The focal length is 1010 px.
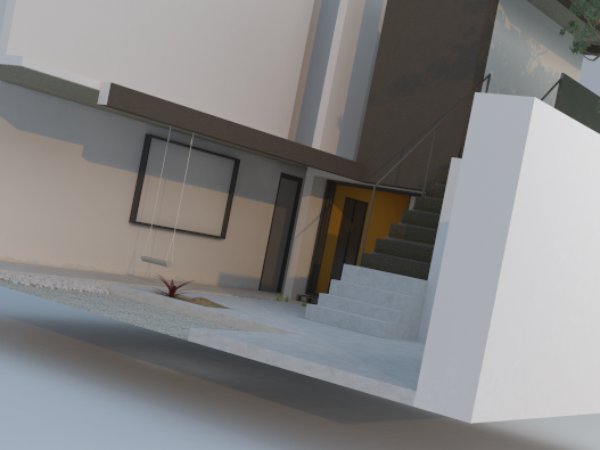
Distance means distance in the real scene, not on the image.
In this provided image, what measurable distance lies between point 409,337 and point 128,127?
16.9 feet

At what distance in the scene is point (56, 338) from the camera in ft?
39.0

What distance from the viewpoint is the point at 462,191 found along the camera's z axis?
7321 mm

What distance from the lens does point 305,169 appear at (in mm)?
17411

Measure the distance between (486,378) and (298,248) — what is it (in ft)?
30.6

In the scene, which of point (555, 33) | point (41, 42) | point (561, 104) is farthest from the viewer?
point (555, 33)

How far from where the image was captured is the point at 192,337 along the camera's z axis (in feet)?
28.7

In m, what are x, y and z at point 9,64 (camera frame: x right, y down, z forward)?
(-3.01, -1.66, 10.74)

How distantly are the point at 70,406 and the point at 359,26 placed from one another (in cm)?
1009

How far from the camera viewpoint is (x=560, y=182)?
763cm

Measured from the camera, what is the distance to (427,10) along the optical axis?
15.1m

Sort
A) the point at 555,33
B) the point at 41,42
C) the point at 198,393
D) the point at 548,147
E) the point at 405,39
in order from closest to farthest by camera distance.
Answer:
the point at 548,147
the point at 198,393
the point at 41,42
the point at 405,39
the point at 555,33

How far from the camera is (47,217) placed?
13374 millimetres

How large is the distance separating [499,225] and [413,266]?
5.28m

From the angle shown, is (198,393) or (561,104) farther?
(561,104)

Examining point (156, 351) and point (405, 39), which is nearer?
point (156, 351)

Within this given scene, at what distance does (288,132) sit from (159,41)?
128 inches

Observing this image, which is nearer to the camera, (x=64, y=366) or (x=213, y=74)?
(x=64, y=366)

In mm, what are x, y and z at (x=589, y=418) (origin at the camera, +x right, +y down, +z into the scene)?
(4025, 2693, 13692)

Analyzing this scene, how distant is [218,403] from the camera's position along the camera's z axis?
959 centimetres

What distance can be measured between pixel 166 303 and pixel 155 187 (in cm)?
386

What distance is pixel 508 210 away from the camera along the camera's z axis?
23.2 ft

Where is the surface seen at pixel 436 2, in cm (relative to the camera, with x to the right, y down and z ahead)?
(203, -330, 1498)
